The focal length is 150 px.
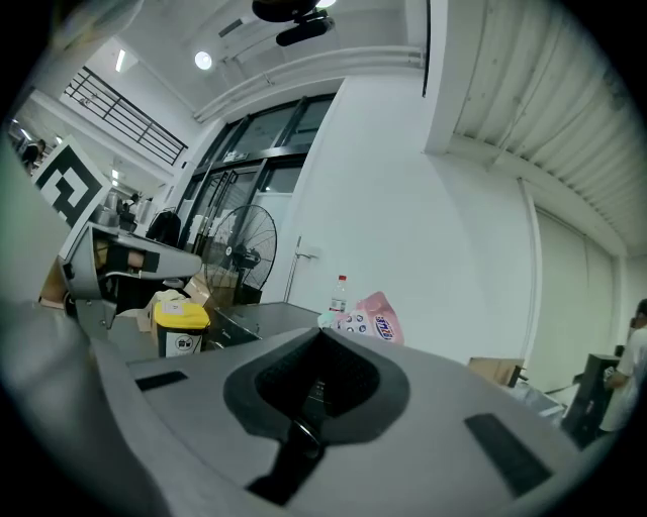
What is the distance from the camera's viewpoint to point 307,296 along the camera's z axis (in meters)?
1.139

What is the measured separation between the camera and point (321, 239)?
3.941 feet

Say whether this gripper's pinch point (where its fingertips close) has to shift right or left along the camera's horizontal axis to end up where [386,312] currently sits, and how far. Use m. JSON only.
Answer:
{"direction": "right", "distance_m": 0.186}

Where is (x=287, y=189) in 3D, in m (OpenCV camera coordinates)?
(-0.496, -0.912, 1.946)

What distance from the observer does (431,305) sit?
89.0 centimetres

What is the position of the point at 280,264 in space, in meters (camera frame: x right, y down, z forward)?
(-0.364, 0.064, 1.244)

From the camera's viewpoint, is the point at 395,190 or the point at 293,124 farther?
the point at 293,124

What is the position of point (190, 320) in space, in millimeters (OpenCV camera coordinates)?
(-865, 417, 759)

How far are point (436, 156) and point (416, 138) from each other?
11.08 inches

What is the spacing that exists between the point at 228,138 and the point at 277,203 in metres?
2.839

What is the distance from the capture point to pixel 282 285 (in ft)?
3.923

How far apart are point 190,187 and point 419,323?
498.4 cm

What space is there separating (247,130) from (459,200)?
170.71 inches

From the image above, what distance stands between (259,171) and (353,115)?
149.0 centimetres

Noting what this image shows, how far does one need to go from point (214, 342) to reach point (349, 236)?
1023mm

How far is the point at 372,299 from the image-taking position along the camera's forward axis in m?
0.432

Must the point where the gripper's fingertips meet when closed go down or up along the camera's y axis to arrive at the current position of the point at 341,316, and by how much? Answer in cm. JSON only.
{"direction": "down", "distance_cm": 13.3}

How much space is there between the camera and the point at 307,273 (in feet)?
3.863

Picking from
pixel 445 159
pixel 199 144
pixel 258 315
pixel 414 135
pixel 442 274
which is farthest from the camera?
pixel 199 144

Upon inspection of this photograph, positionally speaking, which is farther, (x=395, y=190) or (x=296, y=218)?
(x=296, y=218)

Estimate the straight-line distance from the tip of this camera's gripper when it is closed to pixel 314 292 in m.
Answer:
1.050

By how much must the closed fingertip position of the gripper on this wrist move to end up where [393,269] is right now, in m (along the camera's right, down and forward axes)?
(0.493, 0.036, 0.903)

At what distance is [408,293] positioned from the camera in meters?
0.949

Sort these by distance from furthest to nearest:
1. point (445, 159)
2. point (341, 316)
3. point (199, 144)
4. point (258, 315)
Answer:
point (199, 144) → point (445, 159) → point (258, 315) → point (341, 316)

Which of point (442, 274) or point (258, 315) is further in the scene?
point (442, 274)

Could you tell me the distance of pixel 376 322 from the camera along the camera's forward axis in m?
0.404

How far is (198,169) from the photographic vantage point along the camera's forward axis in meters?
2.816
